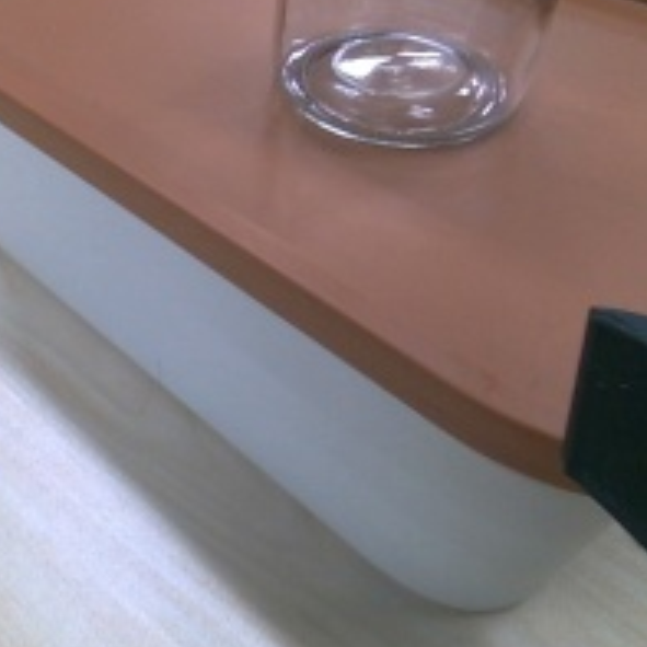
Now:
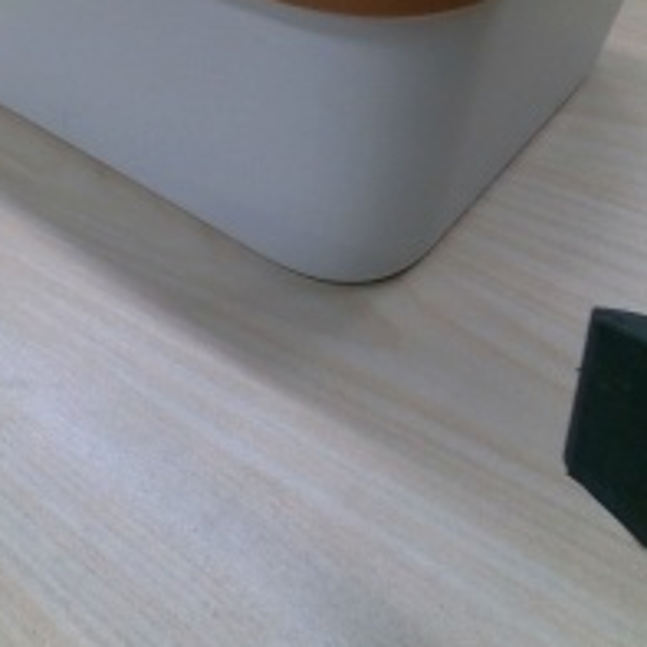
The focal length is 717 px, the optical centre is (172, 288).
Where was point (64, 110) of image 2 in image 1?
[160, 357]
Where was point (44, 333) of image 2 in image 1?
[139, 638]
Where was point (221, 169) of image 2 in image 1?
[340, 485]
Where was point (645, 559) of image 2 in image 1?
out of view
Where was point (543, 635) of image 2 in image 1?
out of view
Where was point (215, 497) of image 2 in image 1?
out of view
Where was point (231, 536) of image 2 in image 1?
out of view
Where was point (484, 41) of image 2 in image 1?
out of view
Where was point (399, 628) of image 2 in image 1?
out of view
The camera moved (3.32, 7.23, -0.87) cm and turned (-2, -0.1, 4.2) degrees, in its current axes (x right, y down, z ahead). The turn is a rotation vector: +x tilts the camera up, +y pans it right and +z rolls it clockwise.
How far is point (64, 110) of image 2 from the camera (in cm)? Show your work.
In image 1: (160, 357)
Lens distortion: small
Without the rotation = (160, 357) rotated by (2, 0.1, -4.2) degrees = (165, 332)
Disparity in y = 332 - 110 = 222 px
Pixels from centre = 332 - 288 = 44 px
Depth = (focal length × move down - pixels from centre × move ahead) / disparity = (717 × 7.23 - 44 × (-0.87)) / 222 = (5183.91 - (-38.28)) / 222 = 5222.19 / 222 = 23.5 cm
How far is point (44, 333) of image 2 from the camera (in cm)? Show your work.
In image 1: (139, 638)
Lens distortion: small
Without the rotation = (139, 638) rotated by (2, 0.1, -4.2) degrees = (165, 609)
Disparity in y = 609 - 333 = 276 px
Pixels from centre = 609 - 288 = 321 px
Depth = (focal length × move down - pixels from centre × move ahead) / disparity = (717 × 7.23 - 321 × (-0.87)) / 276 = (5183.91 - (-279.27)) / 276 = 5463.18 / 276 = 19.8 cm
